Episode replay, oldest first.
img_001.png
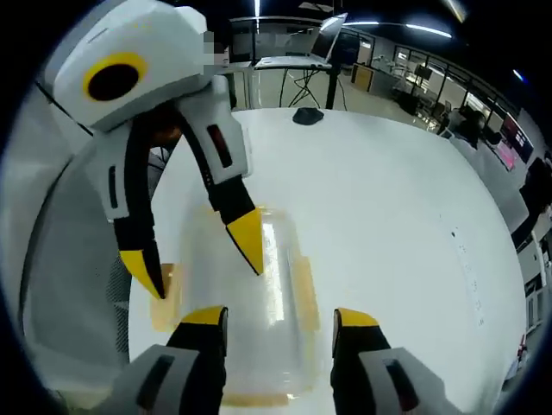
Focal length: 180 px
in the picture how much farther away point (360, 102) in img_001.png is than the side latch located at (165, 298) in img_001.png About 2382 mm.
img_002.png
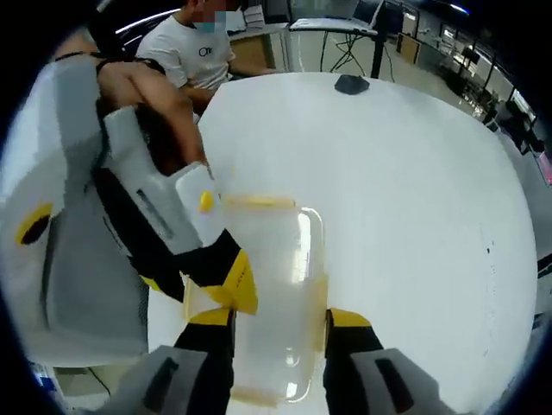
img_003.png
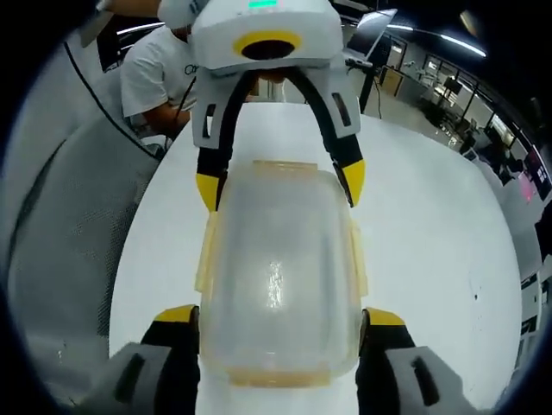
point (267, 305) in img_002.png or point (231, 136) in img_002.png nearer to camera Point (267, 305) in img_002.png.
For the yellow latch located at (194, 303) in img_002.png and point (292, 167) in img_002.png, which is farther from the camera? Point (292, 167) in img_002.png.
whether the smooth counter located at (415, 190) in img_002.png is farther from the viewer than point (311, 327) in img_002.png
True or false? True.
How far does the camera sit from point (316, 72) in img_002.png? About 378 mm.
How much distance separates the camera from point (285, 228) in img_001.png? About 252 mm.
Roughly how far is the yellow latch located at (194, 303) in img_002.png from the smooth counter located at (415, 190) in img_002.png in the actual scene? About 355 mm.
